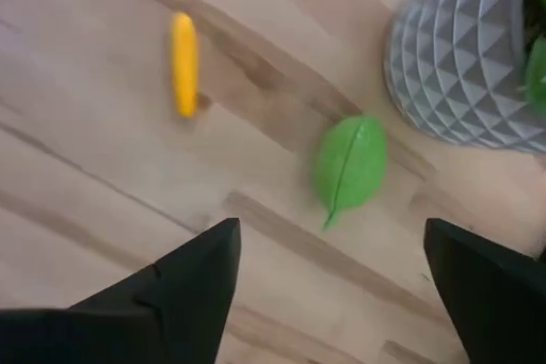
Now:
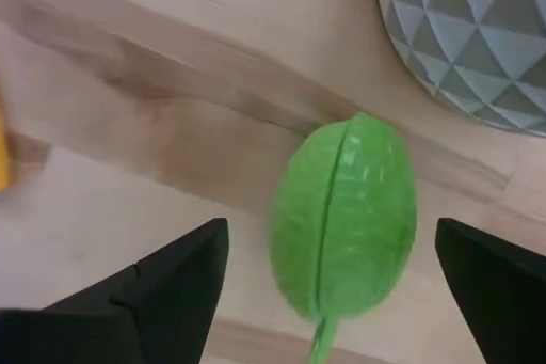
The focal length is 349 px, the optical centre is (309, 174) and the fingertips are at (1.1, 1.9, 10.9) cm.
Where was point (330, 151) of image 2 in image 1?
[350, 131]
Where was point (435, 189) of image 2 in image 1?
[397, 165]
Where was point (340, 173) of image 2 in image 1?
[355, 141]
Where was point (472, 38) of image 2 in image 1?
[420, 89]
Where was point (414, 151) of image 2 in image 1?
[389, 142]
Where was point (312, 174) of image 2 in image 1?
[340, 140]
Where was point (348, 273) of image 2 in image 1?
[354, 180]
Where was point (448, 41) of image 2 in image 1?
[411, 89]
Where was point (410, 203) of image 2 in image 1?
[382, 166]
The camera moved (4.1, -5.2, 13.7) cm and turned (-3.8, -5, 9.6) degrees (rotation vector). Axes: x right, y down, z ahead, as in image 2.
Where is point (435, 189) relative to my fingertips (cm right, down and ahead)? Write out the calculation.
In image 1: (397, 165)
Lens distortion: small
With the camera's turn undone = (397, 165) rotated by (3.8, 5, -9.6) degrees = (426, 124)
Disparity in y = 124 - 189 = -65 px
Pixels from centre = 124 - 174 = -50 px
Depth = (focal length · move down - pixels from centre · move ahead) / disparity = (349 · (-5.2) - (-50) · 13.7) / (-65) = (-1814.8 - (-685)) / (-65) = -1129.8 / (-65) = 17.4 cm
Right of the camera = (x - centre x) · depth / focal length = (435 - 309) · 17.4 / 349 = 6.3 cm
Down from the camera = (y - centre y) · depth / focal length = (189 - 174) · 17.4 / 349 = 0.7 cm
Offset = (right, down, depth) - fingertips = (6.3, 0.7, 17.4) - (1.1, 1.9, 10.9) = (5.2, -1.2, 6.5) cm
Between the fingers? no
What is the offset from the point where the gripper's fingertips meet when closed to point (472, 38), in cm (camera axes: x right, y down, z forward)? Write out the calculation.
In image 1: (420, 89)
Lens distortion: small
With the camera's turn undone = (420, 89) rotated by (3.8, 5, -9.6) degrees = (438, 40)
Disparity in x = 438 - 472 = -34 px
Pixels from centre = 438 - 309 = 129 px
Depth = (focal length · move right - pixels from centre · move ahead) / disparity = (349 · 4.1 - 129 · 13.7) / (-34) = (1430.9 - 1767.3) / (-34) = -336.4 / (-34) = 9.9 cm
Right of the camera = (x - centre x) · depth / focal length = (472 - 309) · 9.9 / 349 = 4.6 cm
Down from the camera = (y - centre y) · depth / focal length = (38 - 174) · 9.9 / 349 = -3.9 cm
Offset = (right, down, depth) - fingertips = (4.6, -3.9, 9.9) - (1.1, 1.9, 10.9) = (3.5, -5.8, -1.0) cm
Between the fingers? no
